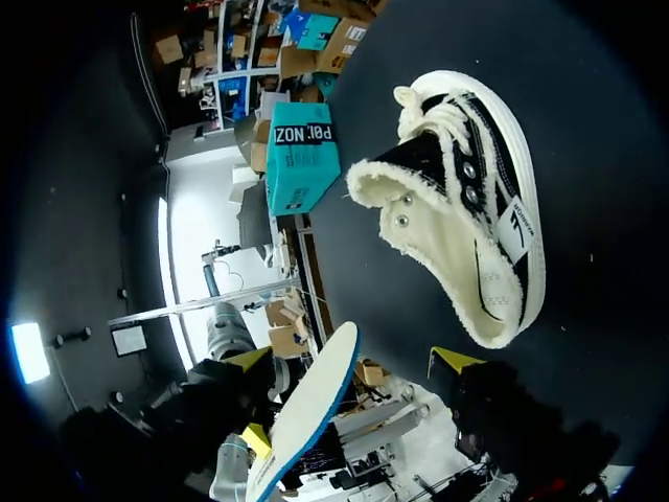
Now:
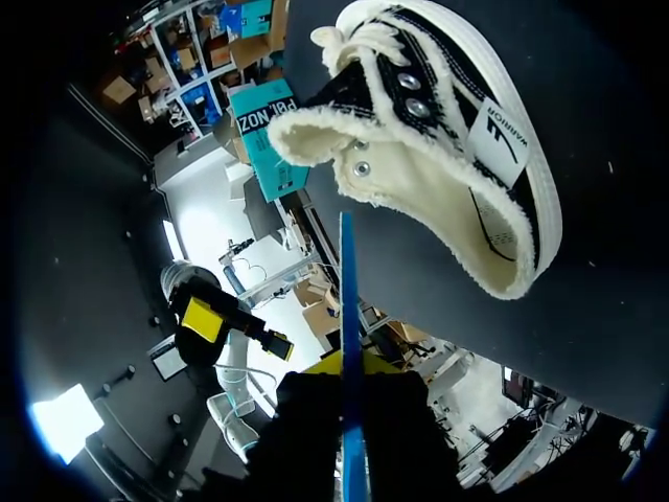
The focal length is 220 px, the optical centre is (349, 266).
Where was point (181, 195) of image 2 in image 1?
[184, 178]
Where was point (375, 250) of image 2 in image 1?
[368, 290]
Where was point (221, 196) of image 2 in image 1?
[220, 193]
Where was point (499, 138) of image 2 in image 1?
[516, 227]
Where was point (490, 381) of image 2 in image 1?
[440, 435]
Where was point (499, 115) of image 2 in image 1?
[520, 210]
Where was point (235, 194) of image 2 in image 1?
[234, 196]
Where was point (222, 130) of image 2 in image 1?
[242, 129]
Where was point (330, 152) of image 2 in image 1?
[384, 200]
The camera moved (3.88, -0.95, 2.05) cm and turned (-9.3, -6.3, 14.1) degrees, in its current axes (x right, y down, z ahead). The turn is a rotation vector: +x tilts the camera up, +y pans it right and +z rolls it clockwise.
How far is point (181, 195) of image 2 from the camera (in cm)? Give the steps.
In image 1: (184, 178)
Lens distortion: too large to triangulate
Estimated depth ~ 290.9 cm
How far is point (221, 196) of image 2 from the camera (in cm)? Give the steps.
In image 1: (220, 193)
Lens distortion: too large to triangulate
Estimated depth ~ 311.9 cm
